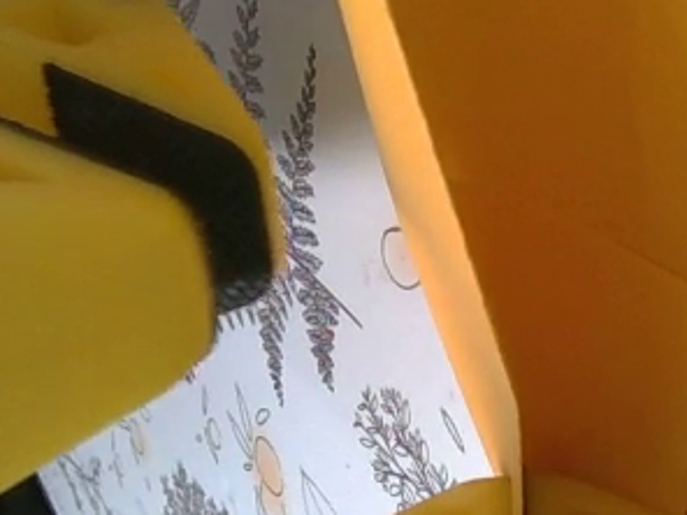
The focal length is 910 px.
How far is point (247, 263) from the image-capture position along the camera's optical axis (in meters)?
0.084

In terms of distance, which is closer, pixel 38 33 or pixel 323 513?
pixel 38 33

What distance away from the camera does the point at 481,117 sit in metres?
0.074

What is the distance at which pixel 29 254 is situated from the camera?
0.224 feet

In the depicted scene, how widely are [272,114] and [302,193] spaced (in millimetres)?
13

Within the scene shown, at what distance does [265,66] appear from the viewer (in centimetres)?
13.3

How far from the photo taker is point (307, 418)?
0.483 ft

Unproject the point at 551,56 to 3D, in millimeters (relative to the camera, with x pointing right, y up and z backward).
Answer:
(17, 16, -71)

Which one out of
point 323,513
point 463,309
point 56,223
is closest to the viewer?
point 56,223

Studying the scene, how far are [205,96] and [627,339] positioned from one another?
0.045 meters

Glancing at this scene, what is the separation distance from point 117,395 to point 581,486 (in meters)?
0.043

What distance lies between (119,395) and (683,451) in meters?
0.046

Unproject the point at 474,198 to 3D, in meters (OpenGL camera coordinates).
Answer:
(0.011, 0.005, -0.076)

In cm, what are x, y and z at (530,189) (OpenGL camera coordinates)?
(1.6, 0.6, -7.5)

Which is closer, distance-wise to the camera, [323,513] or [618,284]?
[618,284]

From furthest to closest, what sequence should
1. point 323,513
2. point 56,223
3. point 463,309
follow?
point 323,513 → point 463,309 → point 56,223

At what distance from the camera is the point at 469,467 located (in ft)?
0.358

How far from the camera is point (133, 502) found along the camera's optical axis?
0.836 feet

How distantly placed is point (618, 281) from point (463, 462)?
0.043 m

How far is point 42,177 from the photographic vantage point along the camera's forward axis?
2.74 inches

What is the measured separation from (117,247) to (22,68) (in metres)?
0.025

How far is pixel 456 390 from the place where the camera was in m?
0.108

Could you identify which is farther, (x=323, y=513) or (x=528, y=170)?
(x=323, y=513)
